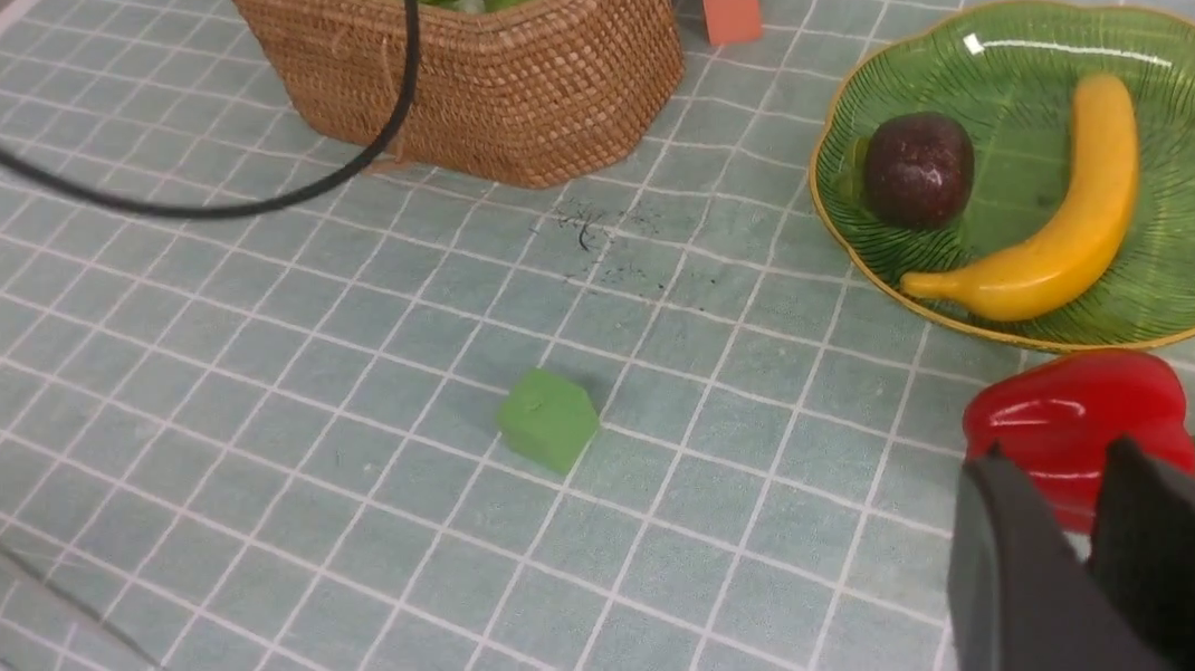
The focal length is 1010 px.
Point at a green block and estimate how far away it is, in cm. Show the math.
Pixel: (548, 415)
Edges: (509, 393), (589, 445)
Apparent span = sqrt((589 - 509)^2 + (445 - 393)^2) = 95 px
Real span: about 4.9 cm
Distance = focal length * real span / apparent span = 1010 * 4.9 / 95 = 52.1 cm
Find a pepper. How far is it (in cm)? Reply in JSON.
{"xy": [1076, 413], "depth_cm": 41.4}
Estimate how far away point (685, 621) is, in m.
0.460
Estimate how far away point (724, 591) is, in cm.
46.5
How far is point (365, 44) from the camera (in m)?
0.581
